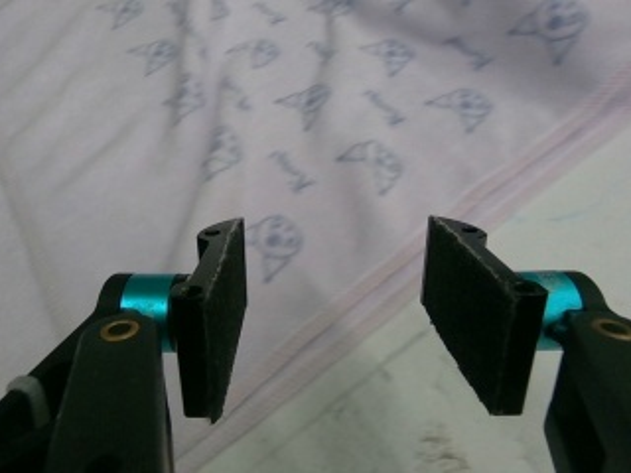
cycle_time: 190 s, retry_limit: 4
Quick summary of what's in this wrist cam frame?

An open black gripper with teal bands is over a pale cloth with small blue printed figures, lying on a light, marked surface.

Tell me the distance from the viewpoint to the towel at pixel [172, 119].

0.218 m

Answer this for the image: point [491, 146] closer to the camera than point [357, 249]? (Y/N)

N

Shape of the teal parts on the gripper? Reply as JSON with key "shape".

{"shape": "cylindrical"}

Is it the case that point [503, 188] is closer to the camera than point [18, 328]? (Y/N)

N

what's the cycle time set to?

The cycle time is set to 190 s.

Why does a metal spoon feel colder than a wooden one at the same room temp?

Metal conducts heat away from your hand faster than wood does.

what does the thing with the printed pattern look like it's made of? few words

Thin, soft fabric

